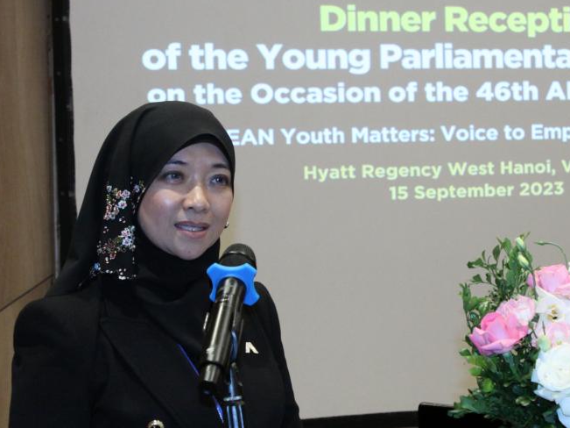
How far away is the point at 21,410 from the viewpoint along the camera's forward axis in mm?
1714

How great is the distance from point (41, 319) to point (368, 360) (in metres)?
3.16

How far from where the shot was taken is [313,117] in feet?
15.5

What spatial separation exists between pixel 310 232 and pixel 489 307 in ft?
9.97

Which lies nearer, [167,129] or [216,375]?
[216,375]

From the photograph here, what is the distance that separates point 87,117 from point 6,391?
45.2 inches

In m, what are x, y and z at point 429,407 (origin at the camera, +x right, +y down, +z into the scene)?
(0.25, 0.33, 1.94)

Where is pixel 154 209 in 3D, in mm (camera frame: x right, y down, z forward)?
(-212, -8, 1846)

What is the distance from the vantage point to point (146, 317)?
1.86 meters

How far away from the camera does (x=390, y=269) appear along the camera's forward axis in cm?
482

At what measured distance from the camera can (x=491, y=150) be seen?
4942 millimetres

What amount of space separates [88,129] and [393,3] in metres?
1.39

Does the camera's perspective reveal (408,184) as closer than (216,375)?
No

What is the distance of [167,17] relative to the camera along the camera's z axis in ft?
14.9

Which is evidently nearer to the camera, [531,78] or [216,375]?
[216,375]

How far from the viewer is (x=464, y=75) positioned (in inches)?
193

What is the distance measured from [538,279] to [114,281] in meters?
0.69

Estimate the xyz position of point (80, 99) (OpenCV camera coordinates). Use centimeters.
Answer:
(-80, -45, 444)

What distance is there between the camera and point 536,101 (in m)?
4.99

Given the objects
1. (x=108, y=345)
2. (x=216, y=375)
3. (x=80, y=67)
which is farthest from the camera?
(x=80, y=67)

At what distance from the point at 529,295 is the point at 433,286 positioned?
3213 mm

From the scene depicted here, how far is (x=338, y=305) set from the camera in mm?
4768

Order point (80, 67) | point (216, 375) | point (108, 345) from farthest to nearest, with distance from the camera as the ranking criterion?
point (80, 67)
point (108, 345)
point (216, 375)
